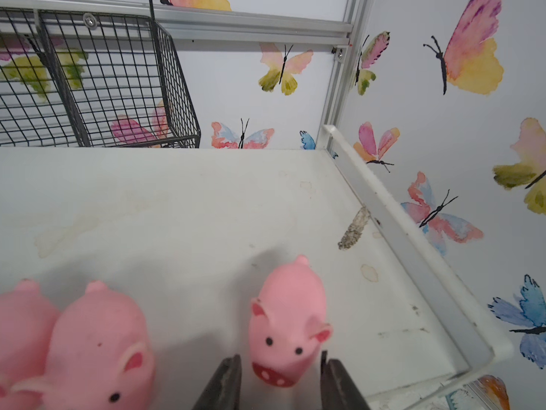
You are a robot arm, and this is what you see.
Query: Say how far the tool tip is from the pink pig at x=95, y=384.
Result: About 2.3 in straight-line.
